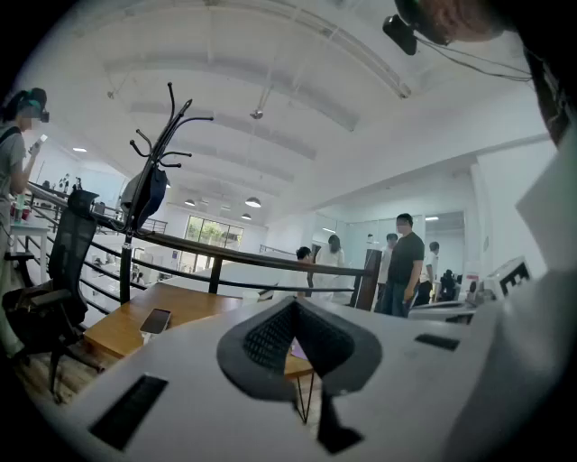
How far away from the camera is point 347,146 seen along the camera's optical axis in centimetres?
231.3

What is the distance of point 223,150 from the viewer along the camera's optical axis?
139.30 inches

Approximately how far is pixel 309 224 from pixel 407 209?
2574mm

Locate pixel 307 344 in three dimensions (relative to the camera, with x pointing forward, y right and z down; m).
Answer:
(0.082, 0.013, 0.084)

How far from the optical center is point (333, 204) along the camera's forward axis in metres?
2.760

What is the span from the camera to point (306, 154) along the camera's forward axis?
338.5cm

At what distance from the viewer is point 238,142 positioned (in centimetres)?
320.5

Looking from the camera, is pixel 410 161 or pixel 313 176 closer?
pixel 410 161

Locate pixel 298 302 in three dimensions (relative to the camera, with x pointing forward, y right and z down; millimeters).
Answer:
(98, 6, 57)

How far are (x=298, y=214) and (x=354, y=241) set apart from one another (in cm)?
196.1

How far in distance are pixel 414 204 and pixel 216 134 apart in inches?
208.07

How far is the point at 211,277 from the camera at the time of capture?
0.828 meters

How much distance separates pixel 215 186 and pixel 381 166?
593.8 centimetres

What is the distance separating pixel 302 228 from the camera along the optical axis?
12.529ft

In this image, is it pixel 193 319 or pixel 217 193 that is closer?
pixel 193 319

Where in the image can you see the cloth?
(297, 349)

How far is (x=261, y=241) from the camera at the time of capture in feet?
18.810

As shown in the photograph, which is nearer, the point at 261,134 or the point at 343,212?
the point at 261,134
